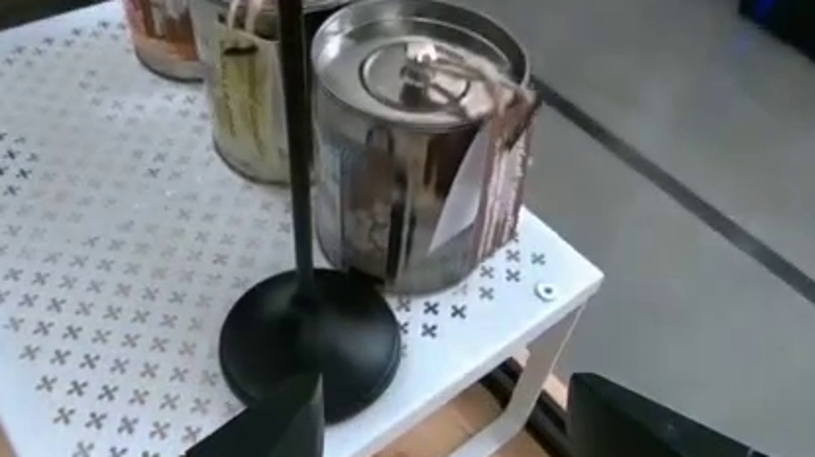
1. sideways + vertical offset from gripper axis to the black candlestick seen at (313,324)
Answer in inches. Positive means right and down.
(-1.6, 1.5)
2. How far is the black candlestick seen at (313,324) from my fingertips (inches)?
5.0
